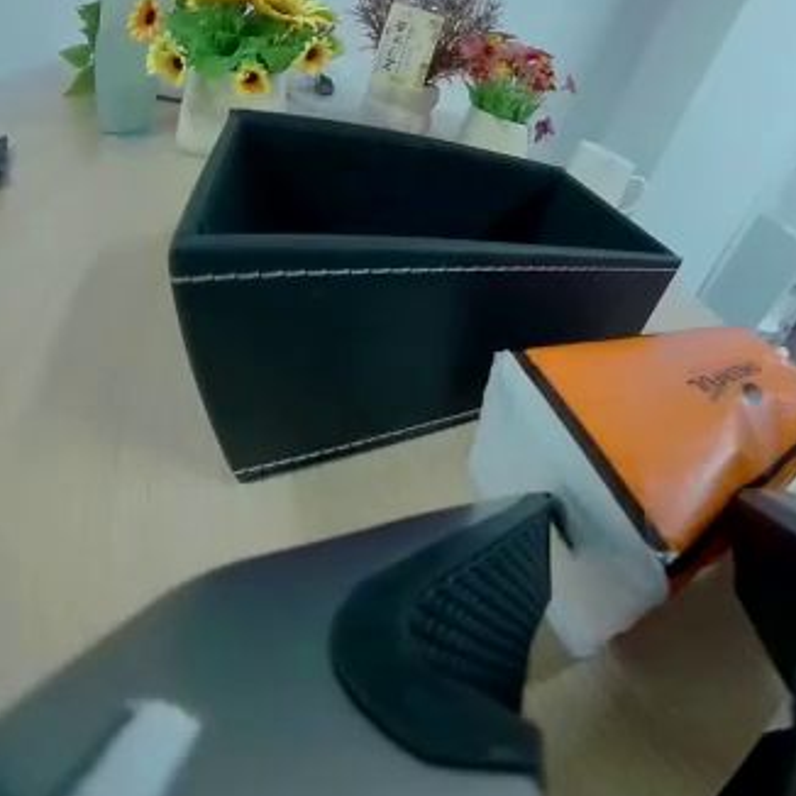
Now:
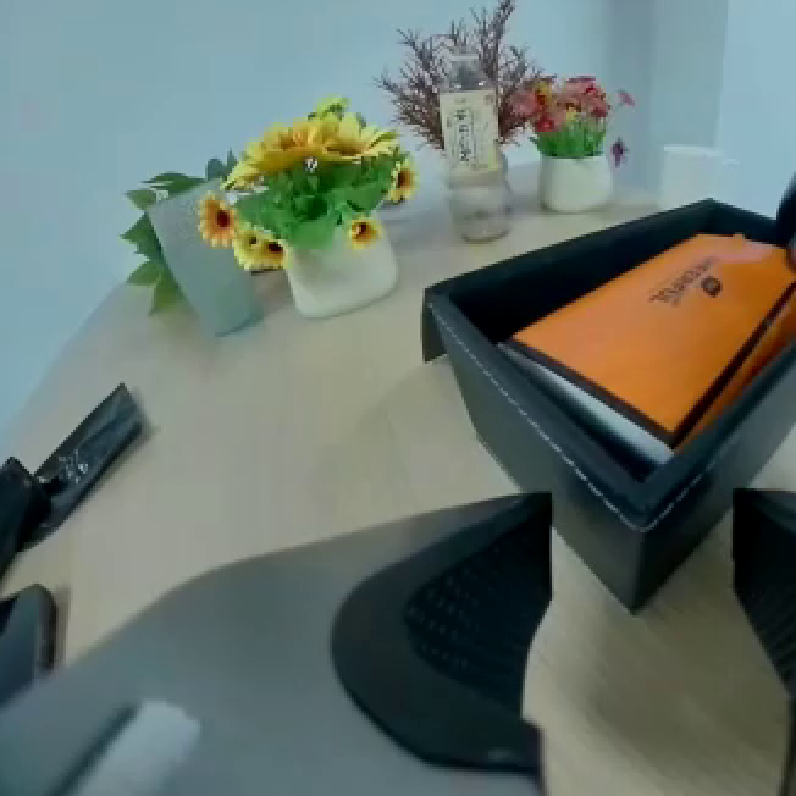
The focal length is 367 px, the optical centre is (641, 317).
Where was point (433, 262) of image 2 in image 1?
hidden
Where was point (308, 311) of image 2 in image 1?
[184, 142]
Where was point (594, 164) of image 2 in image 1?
[513, 130]
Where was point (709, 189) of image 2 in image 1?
[607, 194]
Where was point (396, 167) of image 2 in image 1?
[312, 40]
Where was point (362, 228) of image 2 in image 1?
[251, 76]
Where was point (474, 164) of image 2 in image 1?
[393, 76]
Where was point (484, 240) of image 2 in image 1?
hidden
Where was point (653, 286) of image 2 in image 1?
moved
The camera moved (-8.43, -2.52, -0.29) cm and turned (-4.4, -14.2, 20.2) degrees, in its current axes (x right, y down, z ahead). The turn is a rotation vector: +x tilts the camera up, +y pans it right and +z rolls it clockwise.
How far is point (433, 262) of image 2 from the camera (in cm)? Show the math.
In image 1: hidden, so can't triangulate
Depth by eye ≈ 36.9 cm
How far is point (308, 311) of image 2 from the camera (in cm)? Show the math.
In image 1: (184, 142)
Lens distortion: too large to triangulate
Depth by eye ≈ 26.3 cm
